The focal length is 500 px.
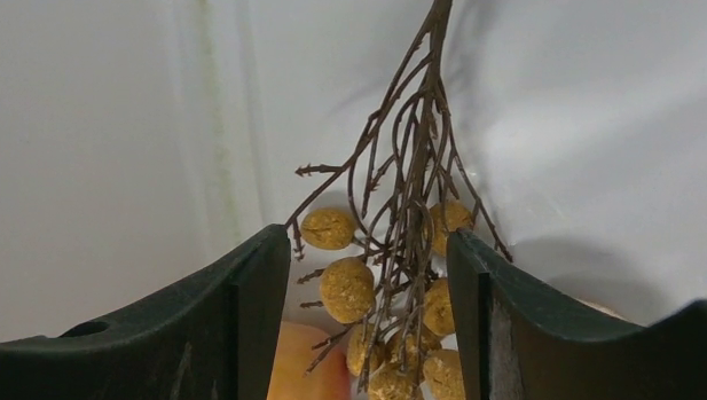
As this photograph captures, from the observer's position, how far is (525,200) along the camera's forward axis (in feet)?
0.639

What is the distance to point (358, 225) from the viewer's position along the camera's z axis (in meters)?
0.217

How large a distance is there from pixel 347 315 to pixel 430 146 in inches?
2.77

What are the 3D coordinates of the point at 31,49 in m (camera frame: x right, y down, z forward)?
(-0.099, -0.046, 0.156)

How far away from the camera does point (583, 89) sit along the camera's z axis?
0.173 meters

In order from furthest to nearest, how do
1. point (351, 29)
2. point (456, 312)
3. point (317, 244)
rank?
point (317, 244) > point (351, 29) > point (456, 312)

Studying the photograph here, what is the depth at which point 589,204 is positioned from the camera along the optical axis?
0.615ft

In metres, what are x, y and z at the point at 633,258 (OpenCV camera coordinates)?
(0.110, 0.023, 0.189)

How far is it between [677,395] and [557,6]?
16.0 centimetres

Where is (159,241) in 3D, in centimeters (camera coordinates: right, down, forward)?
(-8.0, 1.7, 21.3)

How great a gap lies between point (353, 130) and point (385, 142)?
0.048 ft

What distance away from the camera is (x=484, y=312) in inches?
3.77

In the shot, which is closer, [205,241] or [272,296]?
[272,296]

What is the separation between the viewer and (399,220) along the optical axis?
18.9 centimetres

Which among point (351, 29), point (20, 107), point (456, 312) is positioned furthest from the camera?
point (351, 29)

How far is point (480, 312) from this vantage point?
0.099 m

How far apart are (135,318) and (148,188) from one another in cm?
13.1

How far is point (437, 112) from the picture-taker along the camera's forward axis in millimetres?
189

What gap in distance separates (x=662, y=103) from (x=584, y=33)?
0.122ft

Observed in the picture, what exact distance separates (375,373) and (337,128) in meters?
0.101

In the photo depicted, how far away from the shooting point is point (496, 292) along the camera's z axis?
90mm

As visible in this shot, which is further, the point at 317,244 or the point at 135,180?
the point at 317,244

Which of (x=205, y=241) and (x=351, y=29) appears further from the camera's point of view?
(x=205, y=241)
